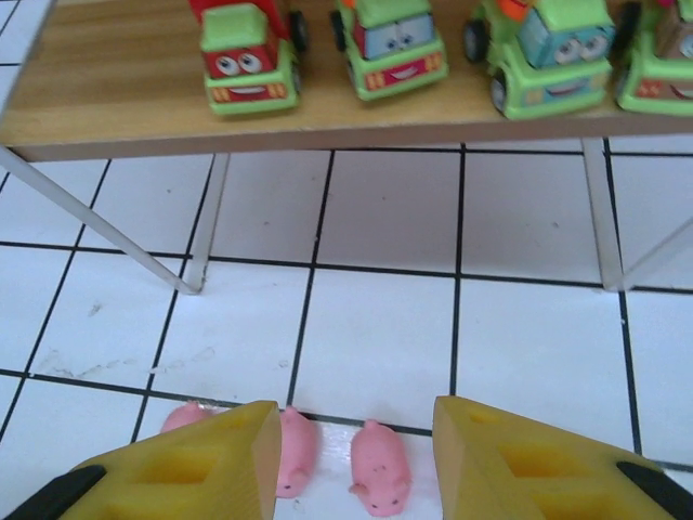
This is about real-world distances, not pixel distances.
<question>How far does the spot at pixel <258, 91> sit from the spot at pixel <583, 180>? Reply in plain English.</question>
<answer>Measured in 3D, the distance from the spot at pixel <583, 180> to the spot at pixel <258, 91> is 25.0 cm.</answer>
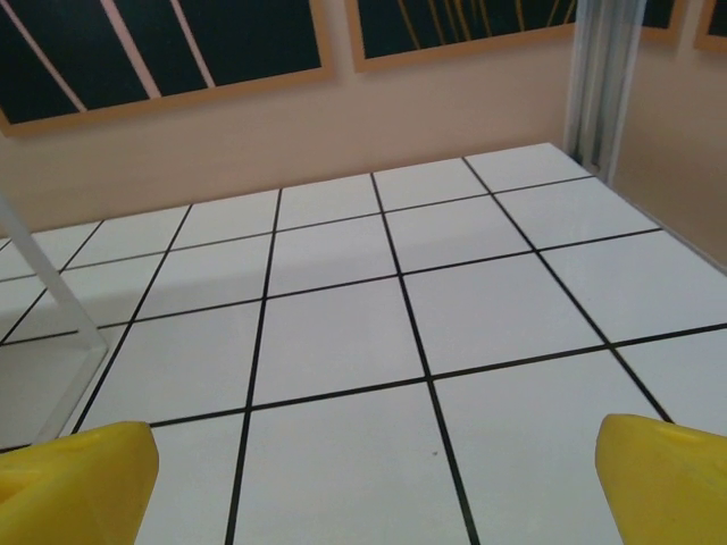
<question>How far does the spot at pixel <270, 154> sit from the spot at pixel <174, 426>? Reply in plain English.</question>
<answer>Measured in 3D, the distance from the spot at pixel <174, 426> to the spot at pixel <270, 154> is 31.6 cm.</answer>
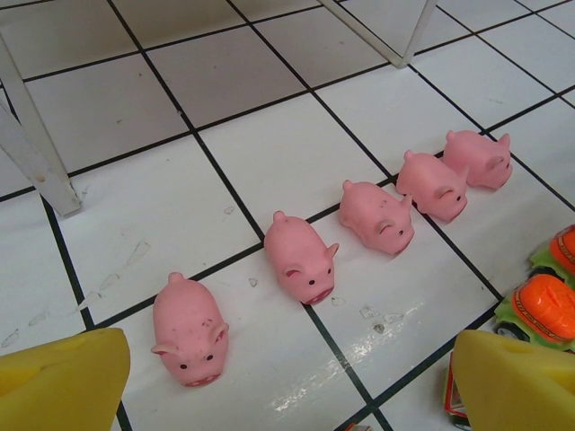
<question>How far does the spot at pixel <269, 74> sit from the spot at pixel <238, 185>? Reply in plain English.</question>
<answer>Measured in 3D, the distance from the spot at pixel <238, 185> to the spot at pixel <269, 74> is 11.5 cm.</answer>
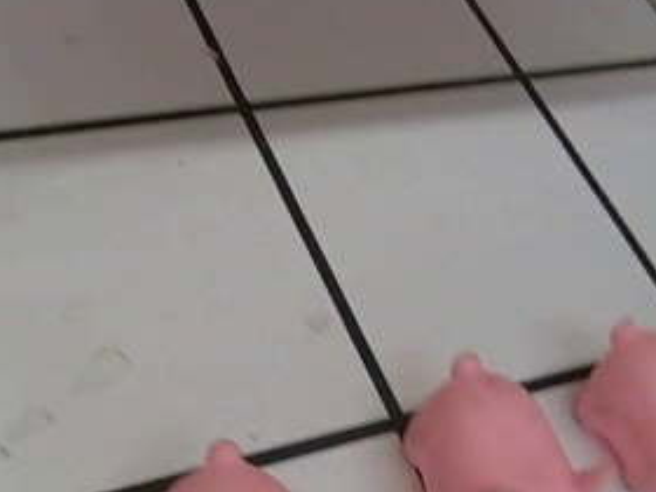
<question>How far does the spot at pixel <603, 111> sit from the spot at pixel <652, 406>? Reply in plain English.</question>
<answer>Measured in 3D, the distance from the spot at pixel <652, 406> to the spot at pixel <603, 111> is 12.7 cm.</answer>
